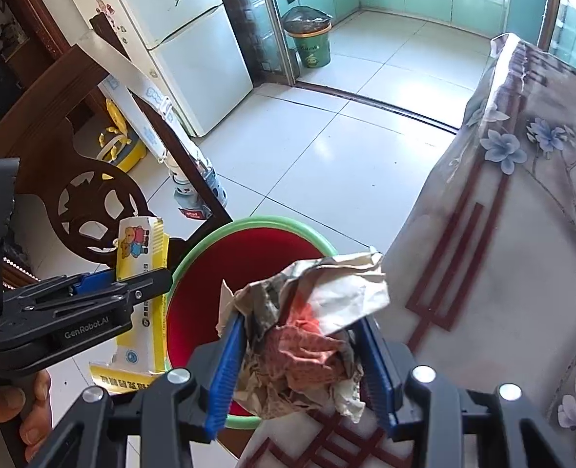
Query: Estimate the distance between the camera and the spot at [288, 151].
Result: 137 cm.
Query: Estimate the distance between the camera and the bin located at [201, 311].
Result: 42 cm.
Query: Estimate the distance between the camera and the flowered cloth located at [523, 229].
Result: 21 cm.
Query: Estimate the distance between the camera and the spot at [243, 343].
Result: 10 cm.
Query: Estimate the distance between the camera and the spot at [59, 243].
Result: 152 cm.
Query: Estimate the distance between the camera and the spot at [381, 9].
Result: 202 cm.
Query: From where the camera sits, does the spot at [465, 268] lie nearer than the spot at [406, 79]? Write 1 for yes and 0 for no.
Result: 1
